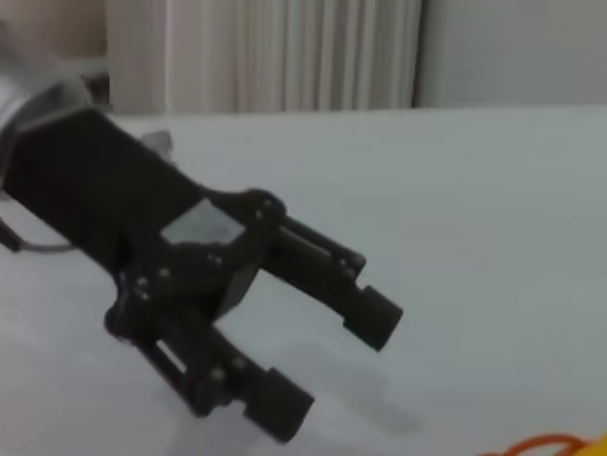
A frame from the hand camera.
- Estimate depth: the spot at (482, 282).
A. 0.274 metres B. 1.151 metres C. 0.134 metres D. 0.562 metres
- D
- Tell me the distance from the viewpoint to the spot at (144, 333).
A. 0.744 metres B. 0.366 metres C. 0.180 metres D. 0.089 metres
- B
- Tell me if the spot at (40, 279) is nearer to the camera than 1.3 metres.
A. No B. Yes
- B
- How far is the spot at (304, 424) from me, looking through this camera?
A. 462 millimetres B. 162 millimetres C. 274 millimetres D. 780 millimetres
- A
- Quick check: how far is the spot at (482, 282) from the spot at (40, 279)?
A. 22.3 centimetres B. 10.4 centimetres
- A
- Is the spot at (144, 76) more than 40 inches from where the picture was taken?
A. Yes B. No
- A
